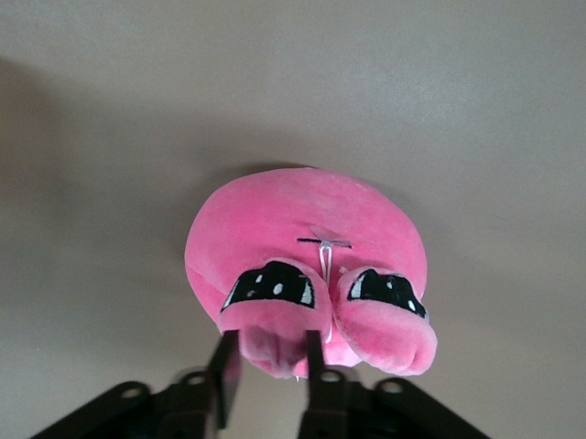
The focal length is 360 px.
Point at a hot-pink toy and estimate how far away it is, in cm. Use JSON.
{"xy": [296, 251], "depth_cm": 20.5}
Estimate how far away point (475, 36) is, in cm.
28.7
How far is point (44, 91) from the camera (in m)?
0.314
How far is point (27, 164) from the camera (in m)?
0.334
